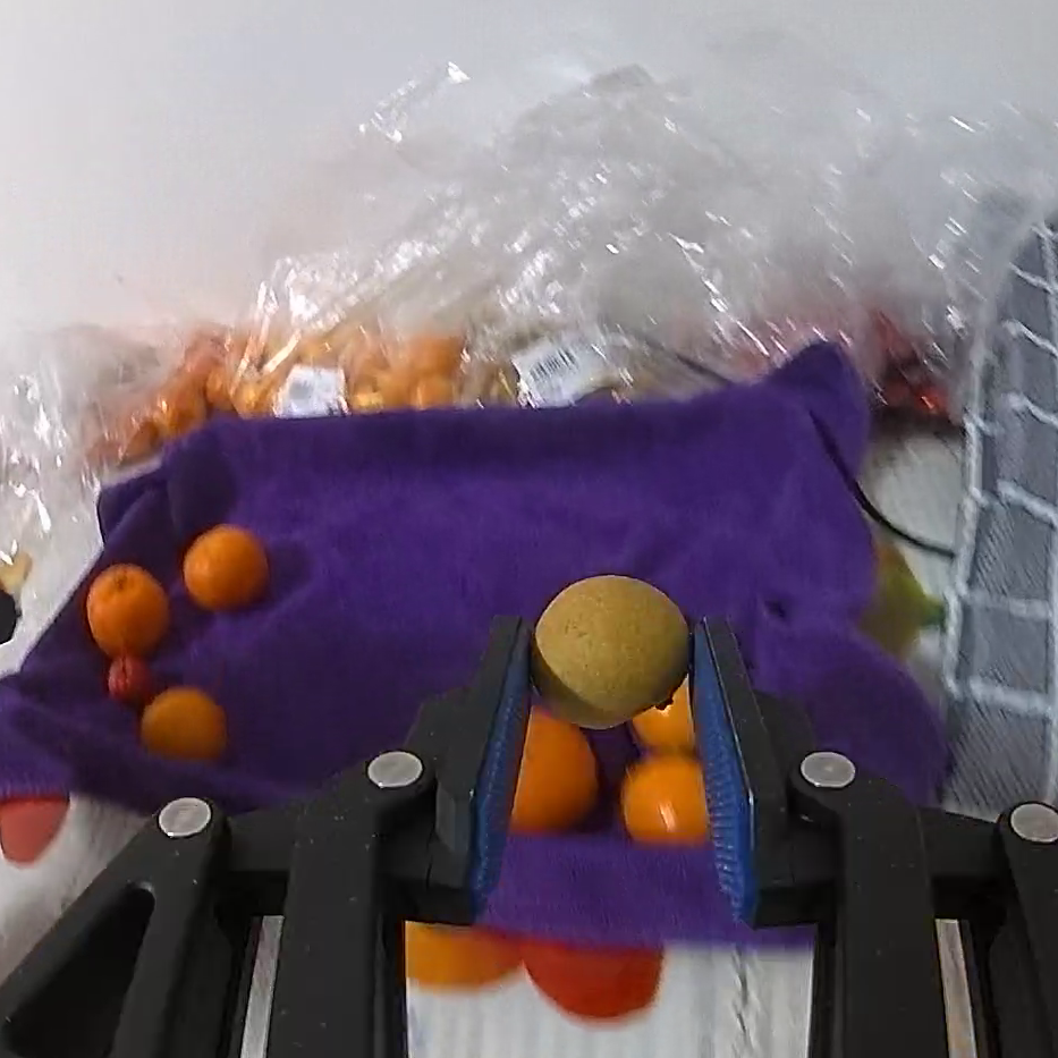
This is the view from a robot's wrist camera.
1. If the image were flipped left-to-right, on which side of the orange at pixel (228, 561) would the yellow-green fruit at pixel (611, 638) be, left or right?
left
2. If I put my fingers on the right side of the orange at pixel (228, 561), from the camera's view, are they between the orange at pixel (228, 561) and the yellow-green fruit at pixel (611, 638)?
yes
